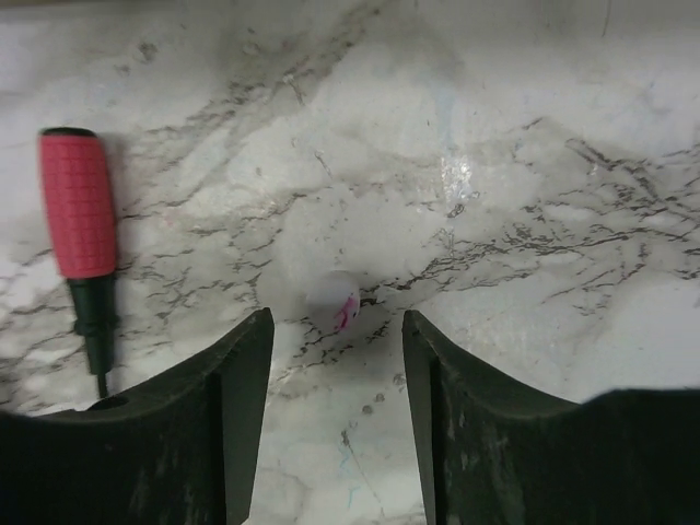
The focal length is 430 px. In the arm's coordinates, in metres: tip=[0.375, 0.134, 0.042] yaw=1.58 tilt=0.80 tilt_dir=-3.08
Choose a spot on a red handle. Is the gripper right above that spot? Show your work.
Red handle: pixel (71, 155)
Going straight down, the gripper lands at: (341, 312)
Gap right in the picture ≈ -0.095 m
Gap up in the picture ≈ 0.061 m
Picture right, in the arm's axes = (cos(yaw), sin(yaw)) = (cos(1.58), sin(1.58)) = (-0.009, 1.000)
Picture up, in the arm's axes = (-sin(yaw), cos(yaw)) = (-1.000, -0.009)
Move = gap right × picture right + gap up × picture up = -0.095 × (-0.009, 1.000) + 0.061 × (-1.000, -0.009) = (-0.060, -0.096) m
Goal = tip + move = (0.375, 0.134) + (-0.060, -0.096) = (0.315, 0.038) m
Length of the move = √((-0.060)² + (-0.096)²) = 0.113 m
Lined up (within 0.02 m)? 0.113 ≥ 0.02, so no
